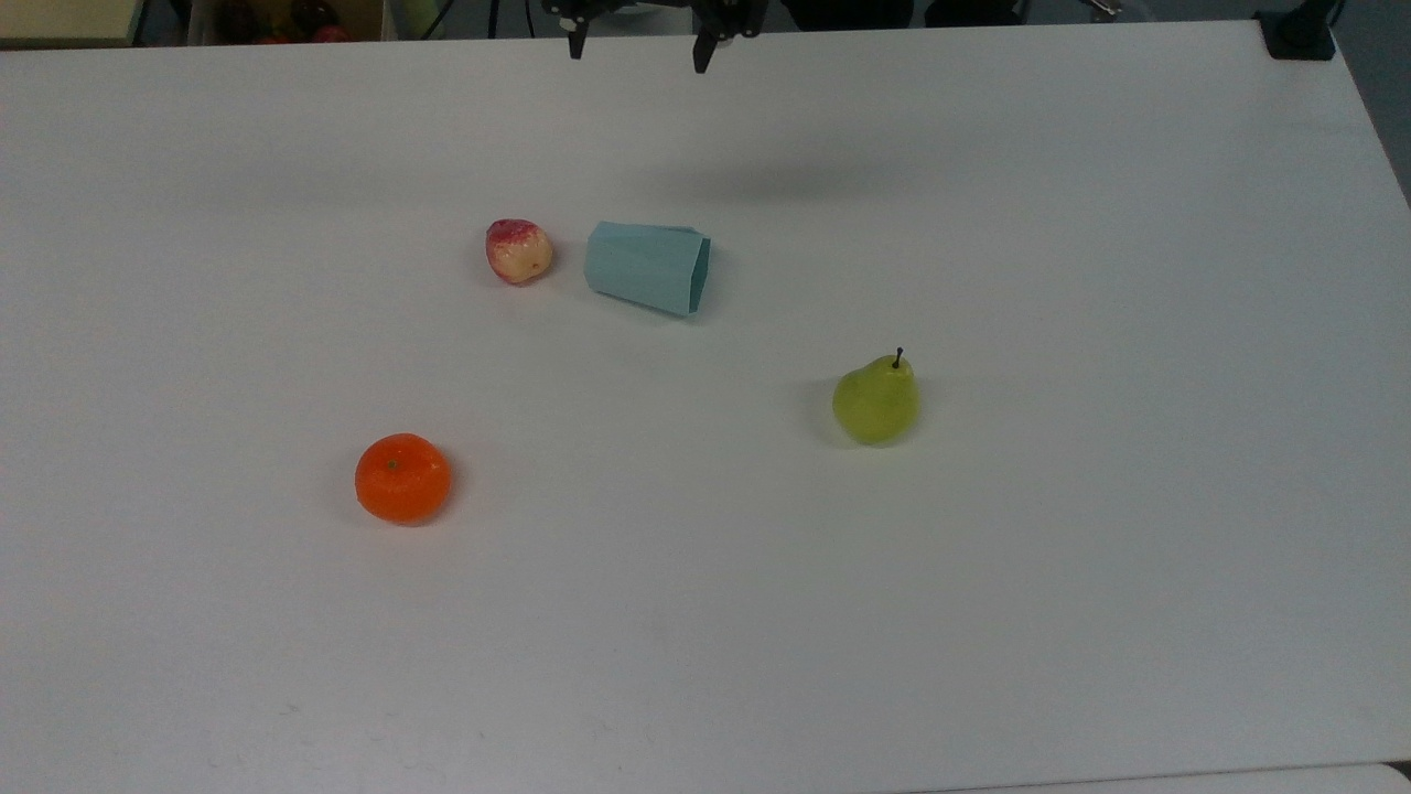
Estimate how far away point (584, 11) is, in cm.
65.8
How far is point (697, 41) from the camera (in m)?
0.722
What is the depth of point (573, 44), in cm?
69.3
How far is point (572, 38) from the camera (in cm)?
68.8
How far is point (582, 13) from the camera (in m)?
0.659
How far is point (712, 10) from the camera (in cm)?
66.2
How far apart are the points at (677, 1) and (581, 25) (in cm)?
6.8
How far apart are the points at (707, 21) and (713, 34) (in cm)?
2.0
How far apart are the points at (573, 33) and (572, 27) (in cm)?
0.7
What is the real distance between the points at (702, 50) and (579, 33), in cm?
9.1
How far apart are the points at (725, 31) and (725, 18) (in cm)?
1.0
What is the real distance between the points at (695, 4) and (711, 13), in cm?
1.4
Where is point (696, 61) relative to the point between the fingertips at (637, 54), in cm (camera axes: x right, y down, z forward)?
4.3, 0.3, 0.6
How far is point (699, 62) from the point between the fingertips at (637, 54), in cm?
4.6
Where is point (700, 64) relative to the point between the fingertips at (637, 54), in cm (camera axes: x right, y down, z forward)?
4.6, 0.7, 0.1
